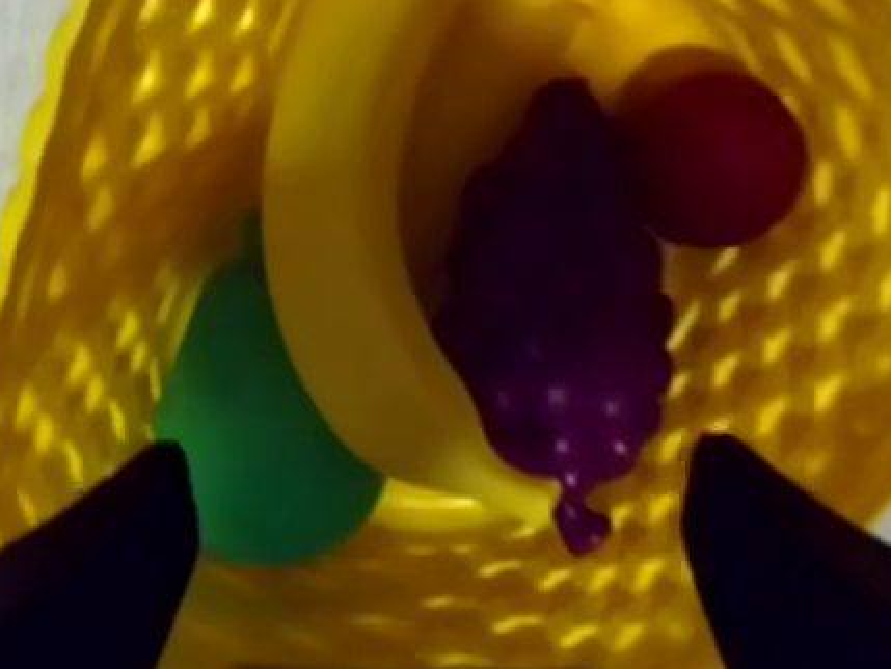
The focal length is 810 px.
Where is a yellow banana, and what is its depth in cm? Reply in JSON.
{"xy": [341, 271], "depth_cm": 16.6}
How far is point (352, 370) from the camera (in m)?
0.172
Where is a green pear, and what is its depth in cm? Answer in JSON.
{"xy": [252, 426], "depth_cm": 19.0}
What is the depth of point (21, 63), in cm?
19.2
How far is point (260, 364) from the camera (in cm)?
18.9
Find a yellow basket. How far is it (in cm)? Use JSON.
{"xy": [883, 343], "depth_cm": 17.0}
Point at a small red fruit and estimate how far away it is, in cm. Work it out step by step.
Pixel: (711, 148)
Edges: (690, 71), (748, 240)
Apparent size = sqrt((748 - 690)**2 + (240 - 71)**2) = 179 px
True size ~ 4.4 cm
Distance = focal length * true size / apparent size = 810 * 4.4 / 179 = 19.9 cm
